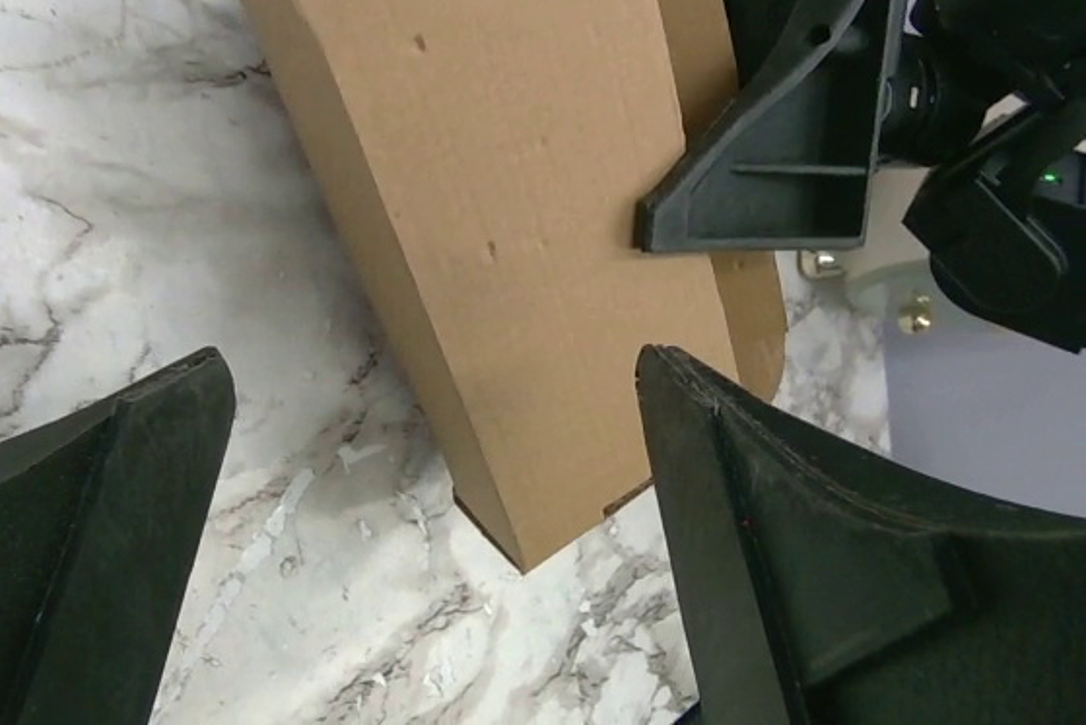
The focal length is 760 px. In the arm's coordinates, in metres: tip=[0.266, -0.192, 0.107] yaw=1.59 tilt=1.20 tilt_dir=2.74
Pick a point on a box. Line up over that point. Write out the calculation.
Box: at (461, 30)
Going straight down, the gripper lands at: (193, 368)
Offset right in the picture ≈ 0.014 m
Offset up in the picture ≈ 0.076 m
Picture right, in the arm's axes = (cos(yaw), sin(yaw)) = (cos(1.59), sin(1.59)) = (-0.019, 1.000)
Picture up, in the arm's axes = (-sin(yaw), cos(yaw)) = (-1.000, -0.019)
Move = offset right × picture right + offset up × picture up = 0.014 × (-0.019, 1.000) + 0.076 × (-1.000, -0.019) = (-0.076, 0.013) m
Target = tip + move = (0.266, -0.192) + (-0.076, 0.013) = (0.190, -0.179) m
Length of the move = √((-0.076)² + 0.013²) = 0.077 m
Already lined up (within 0.02 m)? 0.077 ≥ 0.02, so no
